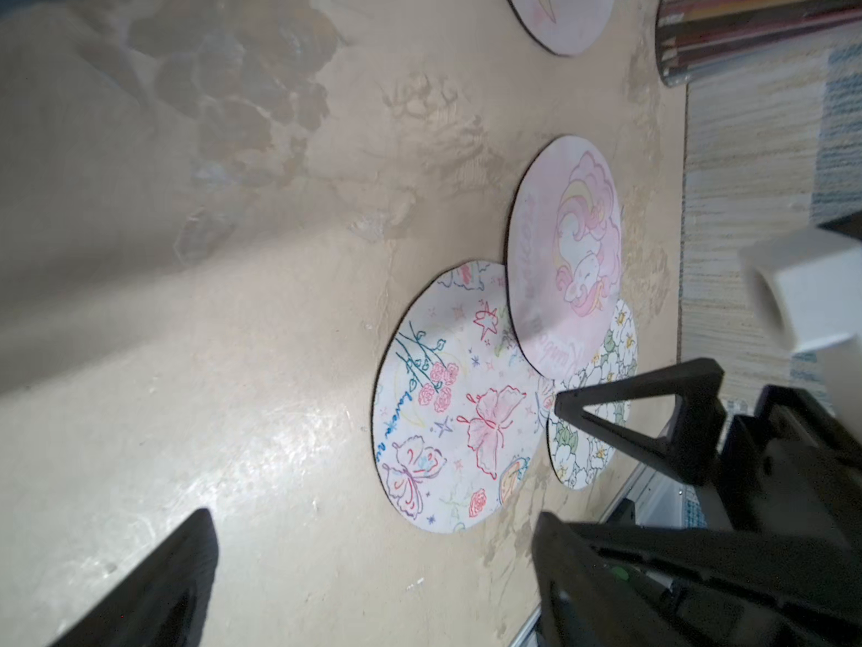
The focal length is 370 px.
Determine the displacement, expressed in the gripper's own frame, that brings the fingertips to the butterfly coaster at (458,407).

44mm right, 64mm down, 126mm forward

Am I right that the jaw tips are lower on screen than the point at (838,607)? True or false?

False

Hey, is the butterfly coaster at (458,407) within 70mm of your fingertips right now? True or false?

False

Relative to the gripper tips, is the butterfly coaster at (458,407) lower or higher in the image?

Higher

